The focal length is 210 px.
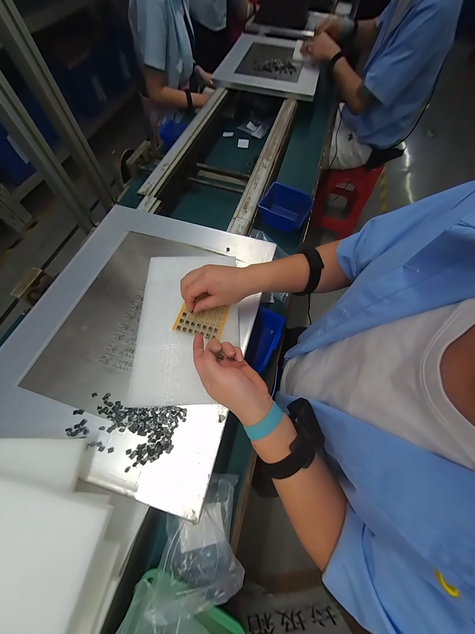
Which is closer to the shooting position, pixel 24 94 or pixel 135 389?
pixel 135 389

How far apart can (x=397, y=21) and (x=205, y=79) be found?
1.031 metres

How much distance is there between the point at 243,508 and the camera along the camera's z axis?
0.365 meters

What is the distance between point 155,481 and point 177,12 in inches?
54.96

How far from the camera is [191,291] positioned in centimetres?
35.0

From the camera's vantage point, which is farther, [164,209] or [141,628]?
[164,209]

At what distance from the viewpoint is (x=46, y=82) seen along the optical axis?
466mm

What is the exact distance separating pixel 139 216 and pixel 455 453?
633 mm

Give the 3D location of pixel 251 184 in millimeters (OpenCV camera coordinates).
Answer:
(39, -381, 614)

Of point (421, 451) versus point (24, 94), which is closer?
point (421, 451)

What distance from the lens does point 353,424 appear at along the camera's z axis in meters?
0.242

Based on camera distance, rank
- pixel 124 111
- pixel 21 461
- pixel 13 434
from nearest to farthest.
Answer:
1. pixel 21 461
2. pixel 13 434
3. pixel 124 111

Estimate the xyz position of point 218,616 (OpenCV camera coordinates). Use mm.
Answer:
(-27, 416, 296)

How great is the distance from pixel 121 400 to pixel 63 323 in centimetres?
19.2

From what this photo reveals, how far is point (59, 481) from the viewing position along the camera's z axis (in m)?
0.276

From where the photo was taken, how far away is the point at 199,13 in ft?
3.477

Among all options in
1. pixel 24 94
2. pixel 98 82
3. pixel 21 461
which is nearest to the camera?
pixel 21 461

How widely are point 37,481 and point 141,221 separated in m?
0.493

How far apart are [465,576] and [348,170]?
4.766 feet

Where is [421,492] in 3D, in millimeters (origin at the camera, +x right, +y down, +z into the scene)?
(147, 139, 170)

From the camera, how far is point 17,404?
342 millimetres

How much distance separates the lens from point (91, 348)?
0.384 m

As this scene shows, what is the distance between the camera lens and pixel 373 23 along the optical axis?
102.4 centimetres
